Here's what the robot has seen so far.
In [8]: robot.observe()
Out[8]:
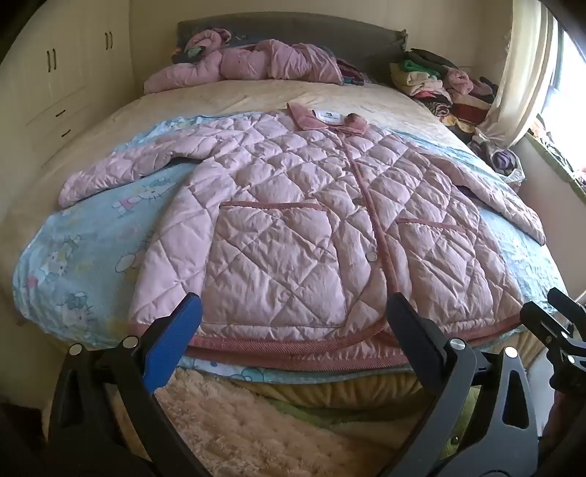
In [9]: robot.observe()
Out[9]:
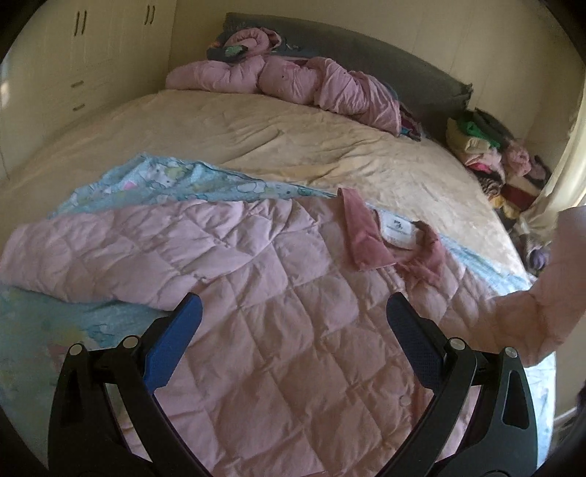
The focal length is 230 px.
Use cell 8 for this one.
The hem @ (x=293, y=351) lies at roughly 19 cm from the camera.
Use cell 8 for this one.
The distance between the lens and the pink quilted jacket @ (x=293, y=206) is 30 cm.
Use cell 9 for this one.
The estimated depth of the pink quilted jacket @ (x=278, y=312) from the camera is 24 cm.
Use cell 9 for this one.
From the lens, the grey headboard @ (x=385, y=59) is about 124 cm away.
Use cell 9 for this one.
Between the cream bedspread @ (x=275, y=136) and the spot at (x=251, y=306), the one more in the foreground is the spot at (x=251, y=306).
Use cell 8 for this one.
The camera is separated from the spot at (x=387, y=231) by 29 cm.
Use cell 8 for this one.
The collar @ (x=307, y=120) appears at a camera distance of 54 cm.
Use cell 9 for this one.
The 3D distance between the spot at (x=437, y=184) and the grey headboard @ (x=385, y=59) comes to 126 cm.
